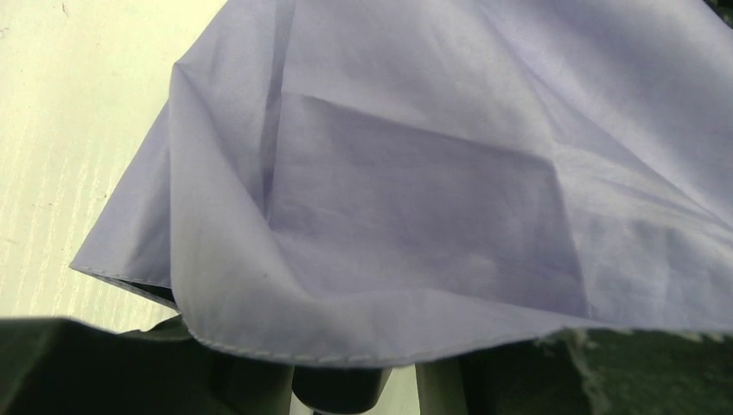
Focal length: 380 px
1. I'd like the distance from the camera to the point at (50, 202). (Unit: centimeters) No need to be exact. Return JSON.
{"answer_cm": 14}
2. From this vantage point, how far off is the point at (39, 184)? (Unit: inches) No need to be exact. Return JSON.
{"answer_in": 6}
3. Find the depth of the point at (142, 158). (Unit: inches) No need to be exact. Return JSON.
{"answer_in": 6}
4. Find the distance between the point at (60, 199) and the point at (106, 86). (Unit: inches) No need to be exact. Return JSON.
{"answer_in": 2}
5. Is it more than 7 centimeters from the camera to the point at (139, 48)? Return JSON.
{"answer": true}
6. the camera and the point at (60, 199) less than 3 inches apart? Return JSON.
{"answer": false}
